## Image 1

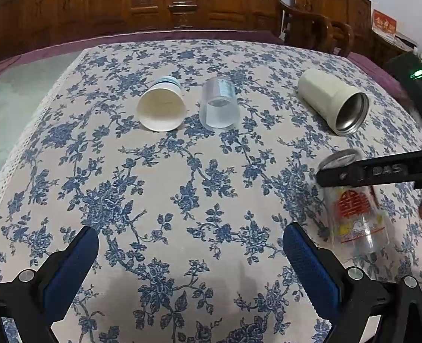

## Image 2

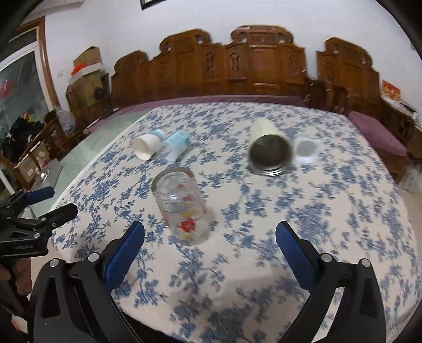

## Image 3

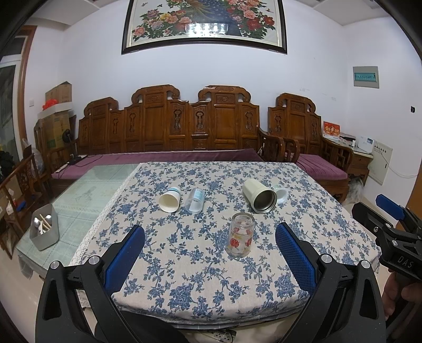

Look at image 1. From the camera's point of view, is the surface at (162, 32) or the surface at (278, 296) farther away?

the surface at (162, 32)

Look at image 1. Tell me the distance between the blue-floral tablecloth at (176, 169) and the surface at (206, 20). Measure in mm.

1207 millimeters

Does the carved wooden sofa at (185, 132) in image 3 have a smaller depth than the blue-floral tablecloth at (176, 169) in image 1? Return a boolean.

false

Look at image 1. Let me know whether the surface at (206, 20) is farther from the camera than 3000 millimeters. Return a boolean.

false

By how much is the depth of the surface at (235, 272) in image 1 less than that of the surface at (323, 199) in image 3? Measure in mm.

389 millimeters

